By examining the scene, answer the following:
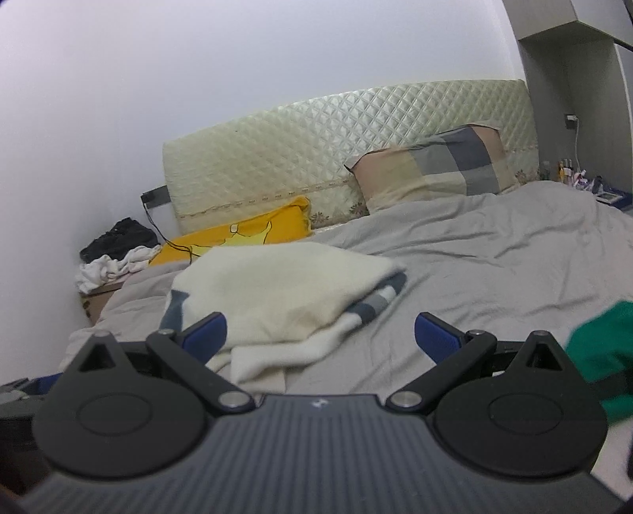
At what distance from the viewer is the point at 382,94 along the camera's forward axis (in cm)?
108.3

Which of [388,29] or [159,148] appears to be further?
[159,148]

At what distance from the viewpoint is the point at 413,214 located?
0.84 metres

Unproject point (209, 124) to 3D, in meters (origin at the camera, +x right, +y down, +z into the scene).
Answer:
(-0.515, -0.543, 1.172)

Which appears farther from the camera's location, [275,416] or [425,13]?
[425,13]

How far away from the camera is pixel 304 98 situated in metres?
1.15

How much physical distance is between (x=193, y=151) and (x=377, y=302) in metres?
1.06

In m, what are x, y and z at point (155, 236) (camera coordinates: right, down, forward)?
(-0.844, -0.045, 1.297)

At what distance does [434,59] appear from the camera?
3.580 ft

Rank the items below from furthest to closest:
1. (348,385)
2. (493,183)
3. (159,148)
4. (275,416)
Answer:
(159,148) > (493,183) > (348,385) > (275,416)

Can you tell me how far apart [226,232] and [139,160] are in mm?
674

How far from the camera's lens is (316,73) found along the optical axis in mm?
1116

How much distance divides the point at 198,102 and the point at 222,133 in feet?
0.74

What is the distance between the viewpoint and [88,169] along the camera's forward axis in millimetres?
1115

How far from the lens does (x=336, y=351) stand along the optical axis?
42.0 centimetres

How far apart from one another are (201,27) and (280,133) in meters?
0.71

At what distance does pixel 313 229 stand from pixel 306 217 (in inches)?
3.32

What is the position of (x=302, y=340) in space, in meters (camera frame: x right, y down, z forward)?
(-0.035, 0.159, 0.468)

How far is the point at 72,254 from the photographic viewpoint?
96.0cm

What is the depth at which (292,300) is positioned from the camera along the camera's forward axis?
0.56m

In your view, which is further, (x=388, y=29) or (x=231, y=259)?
(x=388, y=29)

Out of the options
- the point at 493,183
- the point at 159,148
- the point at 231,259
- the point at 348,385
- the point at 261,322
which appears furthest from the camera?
the point at 159,148

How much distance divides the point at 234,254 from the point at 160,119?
3.247 feet
